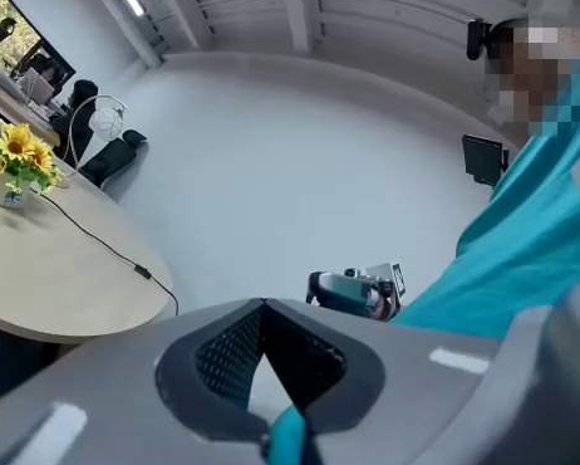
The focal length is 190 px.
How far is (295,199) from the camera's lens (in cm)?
133.7

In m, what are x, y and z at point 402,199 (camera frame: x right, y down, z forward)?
(0.790, -0.215, 1.251)

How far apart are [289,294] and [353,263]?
17.49 inches

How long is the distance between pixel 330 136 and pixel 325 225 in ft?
2.49

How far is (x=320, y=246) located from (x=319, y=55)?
7.562 feet

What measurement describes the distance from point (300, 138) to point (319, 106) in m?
0.44

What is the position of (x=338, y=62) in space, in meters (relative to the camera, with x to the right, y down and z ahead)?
(0.645, -1.932, 1.700)

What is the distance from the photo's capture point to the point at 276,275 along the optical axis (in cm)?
122.0

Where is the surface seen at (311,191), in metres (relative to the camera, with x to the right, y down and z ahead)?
(0.161, -0.289, 1.339)

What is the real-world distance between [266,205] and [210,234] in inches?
18.82

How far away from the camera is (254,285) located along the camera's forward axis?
3.980ft

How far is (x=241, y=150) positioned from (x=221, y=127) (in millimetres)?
429

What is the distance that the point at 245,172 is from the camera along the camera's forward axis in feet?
4.72

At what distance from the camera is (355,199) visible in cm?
129.2

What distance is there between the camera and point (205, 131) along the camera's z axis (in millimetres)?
1639

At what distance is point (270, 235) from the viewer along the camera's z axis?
128.8 centimetres

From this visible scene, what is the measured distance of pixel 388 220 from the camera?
123.1 cm

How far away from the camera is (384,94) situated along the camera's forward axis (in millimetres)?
1494
